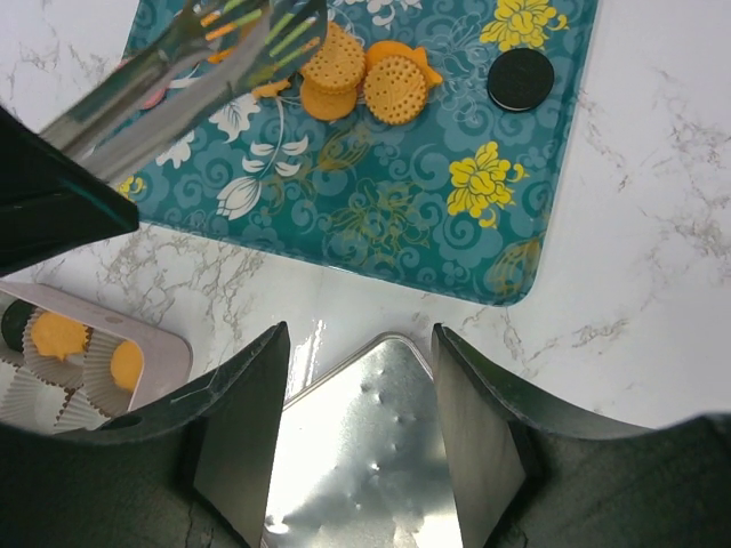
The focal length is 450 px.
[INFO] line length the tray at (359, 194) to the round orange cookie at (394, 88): 82 millimeters.
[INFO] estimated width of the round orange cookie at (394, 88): 47 millimeters.
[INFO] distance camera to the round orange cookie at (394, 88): 328 millimeters.
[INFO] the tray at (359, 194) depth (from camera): 345 millimeters.
